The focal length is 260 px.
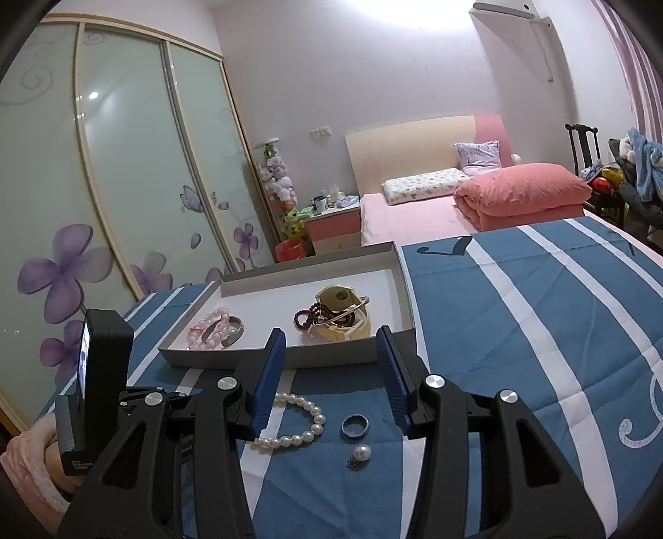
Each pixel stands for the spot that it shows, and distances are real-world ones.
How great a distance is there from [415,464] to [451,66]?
258.9 cm

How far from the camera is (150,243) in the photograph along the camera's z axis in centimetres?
104.4

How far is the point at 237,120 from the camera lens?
6.446ft

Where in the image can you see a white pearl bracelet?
(298, 418)

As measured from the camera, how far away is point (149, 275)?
101.1 centimetres

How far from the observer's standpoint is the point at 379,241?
1.287 m

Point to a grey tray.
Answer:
[289,358]

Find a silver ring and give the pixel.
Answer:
(355, 425)

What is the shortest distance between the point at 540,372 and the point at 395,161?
2.113 meters

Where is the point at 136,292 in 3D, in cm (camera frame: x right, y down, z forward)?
(-84.2, 9.8, 86.9)

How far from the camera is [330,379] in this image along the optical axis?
0.226 m

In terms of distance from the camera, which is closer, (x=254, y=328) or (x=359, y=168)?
(x=254, y=328)

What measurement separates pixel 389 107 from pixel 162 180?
1.827 metres

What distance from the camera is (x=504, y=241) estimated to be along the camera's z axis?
13.94 inches

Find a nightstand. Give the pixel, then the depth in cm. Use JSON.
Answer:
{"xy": [331, 223], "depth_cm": 202.3}

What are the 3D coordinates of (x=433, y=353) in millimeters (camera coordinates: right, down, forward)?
(96, 79, 219)

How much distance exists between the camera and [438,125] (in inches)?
70.16

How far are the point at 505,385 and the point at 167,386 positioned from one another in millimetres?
376

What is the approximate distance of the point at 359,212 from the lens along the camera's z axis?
1.942 meters

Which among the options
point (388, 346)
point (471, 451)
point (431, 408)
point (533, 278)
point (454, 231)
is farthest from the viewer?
point (454, 231)

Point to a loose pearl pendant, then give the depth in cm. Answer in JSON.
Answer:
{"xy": [361, 453], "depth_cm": 14.3}

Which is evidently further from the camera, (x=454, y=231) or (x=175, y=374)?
(x=454, y=231)
